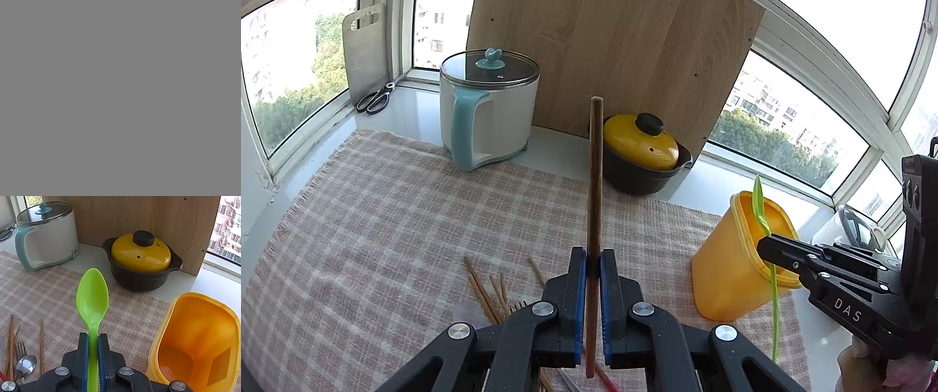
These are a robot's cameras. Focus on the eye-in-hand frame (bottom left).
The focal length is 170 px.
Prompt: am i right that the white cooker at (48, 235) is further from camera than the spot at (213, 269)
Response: Nope

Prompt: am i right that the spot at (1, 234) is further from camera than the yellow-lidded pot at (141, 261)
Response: Yep

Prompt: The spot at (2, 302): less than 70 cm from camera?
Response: Yep

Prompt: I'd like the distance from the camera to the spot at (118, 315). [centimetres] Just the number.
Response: 36.8

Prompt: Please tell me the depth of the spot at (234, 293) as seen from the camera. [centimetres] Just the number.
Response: 44.8

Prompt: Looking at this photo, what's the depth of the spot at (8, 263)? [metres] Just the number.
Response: 0.471

